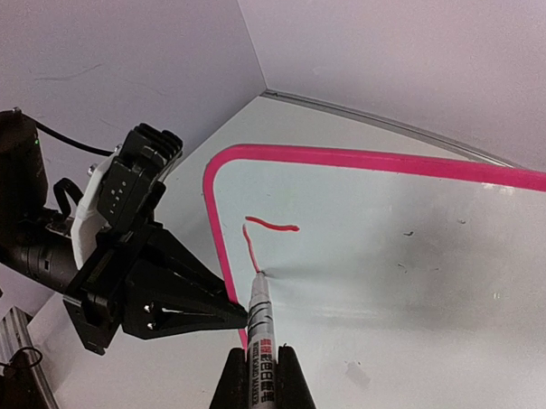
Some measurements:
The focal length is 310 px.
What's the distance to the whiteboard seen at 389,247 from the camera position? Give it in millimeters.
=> 126 mm
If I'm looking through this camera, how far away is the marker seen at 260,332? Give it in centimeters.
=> 10 cm
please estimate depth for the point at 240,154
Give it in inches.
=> 5 in
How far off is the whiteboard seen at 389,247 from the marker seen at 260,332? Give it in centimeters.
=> 6 cm
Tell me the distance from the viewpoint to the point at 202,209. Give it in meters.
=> 0.51 m
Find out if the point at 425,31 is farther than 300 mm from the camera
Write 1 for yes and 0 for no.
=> 1
